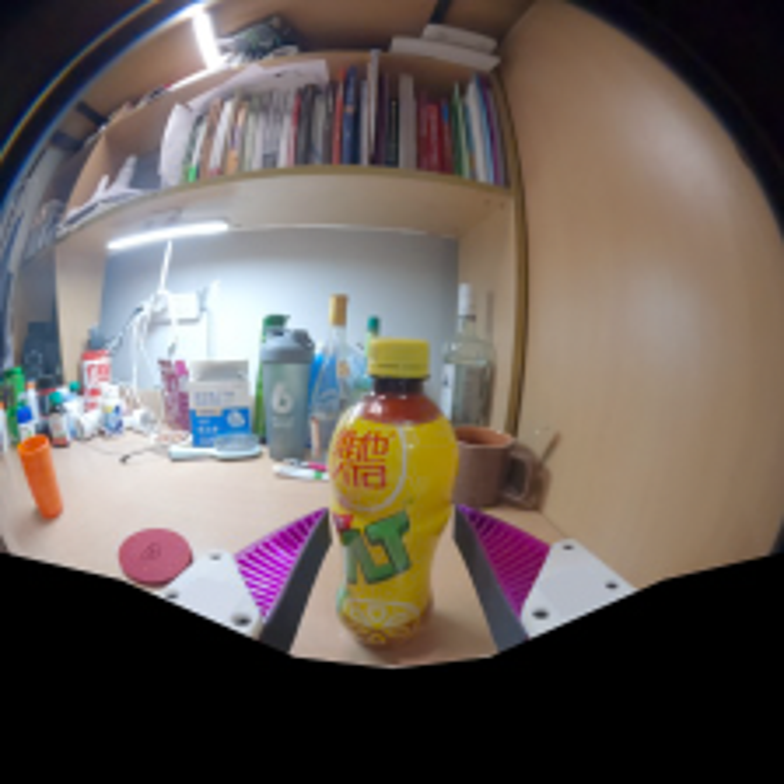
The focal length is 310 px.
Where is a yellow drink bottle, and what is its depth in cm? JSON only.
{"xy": [393, 456], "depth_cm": 12.4}
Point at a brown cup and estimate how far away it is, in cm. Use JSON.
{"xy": [495, 470], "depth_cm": 37.1}
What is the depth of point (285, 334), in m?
0.48
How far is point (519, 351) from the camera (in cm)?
44.0
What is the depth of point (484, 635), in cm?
16.7
